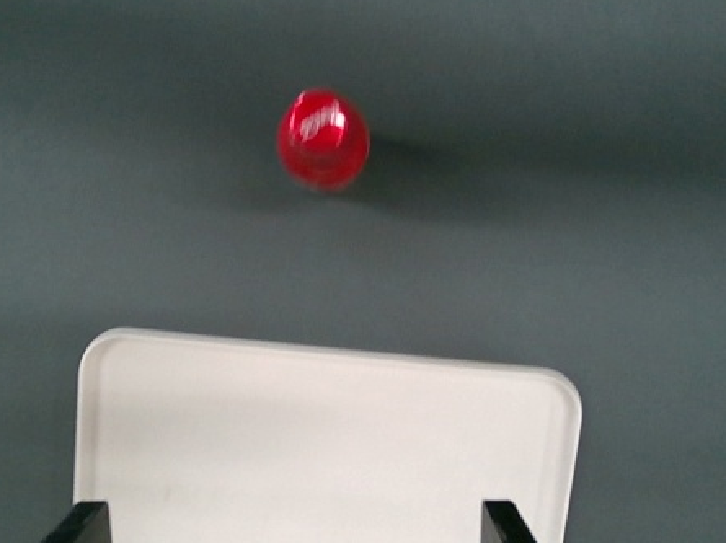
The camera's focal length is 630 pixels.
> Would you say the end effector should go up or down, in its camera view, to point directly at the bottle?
up
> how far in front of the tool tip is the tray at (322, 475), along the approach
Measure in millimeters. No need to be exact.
approx. 316 mm
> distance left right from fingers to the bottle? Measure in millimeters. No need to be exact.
right by 6 mm
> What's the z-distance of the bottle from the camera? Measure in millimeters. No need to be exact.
approx. 328 mm
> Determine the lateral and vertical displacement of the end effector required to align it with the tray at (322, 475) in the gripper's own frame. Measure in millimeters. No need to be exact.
right by 3 mm, down by 126 mm
